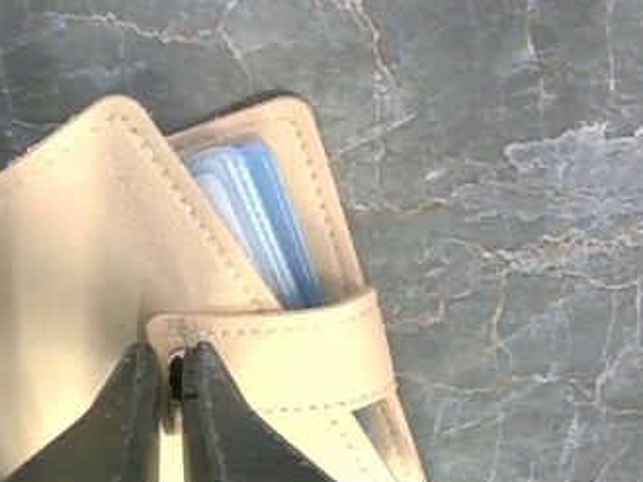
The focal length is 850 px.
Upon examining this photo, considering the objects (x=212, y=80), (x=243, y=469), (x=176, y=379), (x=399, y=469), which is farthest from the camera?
(x=399, y=469)

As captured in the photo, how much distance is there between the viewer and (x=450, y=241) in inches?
6.92

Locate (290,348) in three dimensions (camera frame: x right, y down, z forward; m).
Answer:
(-0.006, 0.019, 0.153)

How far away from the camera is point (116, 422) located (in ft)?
0.33

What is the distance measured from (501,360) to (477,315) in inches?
0.49

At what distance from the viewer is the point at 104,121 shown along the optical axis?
134 mm

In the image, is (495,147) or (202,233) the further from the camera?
(495,147)

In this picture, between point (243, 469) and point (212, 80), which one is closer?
point (243, 469)

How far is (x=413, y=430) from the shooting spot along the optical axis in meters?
0.19

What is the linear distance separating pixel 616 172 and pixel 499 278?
3.0 cm

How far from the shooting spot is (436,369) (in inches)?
7.28

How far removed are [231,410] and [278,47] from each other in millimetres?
74

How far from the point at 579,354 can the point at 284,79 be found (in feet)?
0.29

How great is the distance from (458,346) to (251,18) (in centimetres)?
8.1

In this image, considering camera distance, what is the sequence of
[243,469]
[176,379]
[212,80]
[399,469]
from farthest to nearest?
[399,469] → [212,80] → [176,379] → [243,469]

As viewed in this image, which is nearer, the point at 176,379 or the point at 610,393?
the point at 176,379

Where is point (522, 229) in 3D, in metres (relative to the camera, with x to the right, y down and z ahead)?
(0.039, -0.002, 0.178)

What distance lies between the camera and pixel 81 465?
0.285 feet

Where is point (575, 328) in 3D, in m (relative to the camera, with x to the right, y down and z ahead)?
(0.052, 0.019, 0.189)

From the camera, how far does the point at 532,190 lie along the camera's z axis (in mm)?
176

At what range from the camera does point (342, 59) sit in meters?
0.16

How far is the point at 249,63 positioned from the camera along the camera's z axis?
155mm
